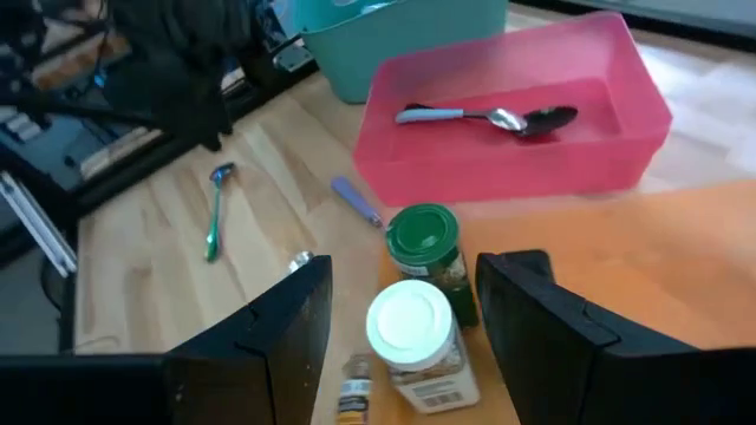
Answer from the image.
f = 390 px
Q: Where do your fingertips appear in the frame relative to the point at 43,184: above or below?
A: Below
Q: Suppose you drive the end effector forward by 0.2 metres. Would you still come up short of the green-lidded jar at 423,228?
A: No
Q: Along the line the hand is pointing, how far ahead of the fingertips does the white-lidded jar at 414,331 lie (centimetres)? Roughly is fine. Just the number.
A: 6
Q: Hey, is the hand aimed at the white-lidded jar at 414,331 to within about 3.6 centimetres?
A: No
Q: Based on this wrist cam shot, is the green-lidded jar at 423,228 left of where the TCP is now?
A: No
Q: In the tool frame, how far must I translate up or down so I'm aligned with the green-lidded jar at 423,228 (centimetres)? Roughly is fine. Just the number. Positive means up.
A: -3
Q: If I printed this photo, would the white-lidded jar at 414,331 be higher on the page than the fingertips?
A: No
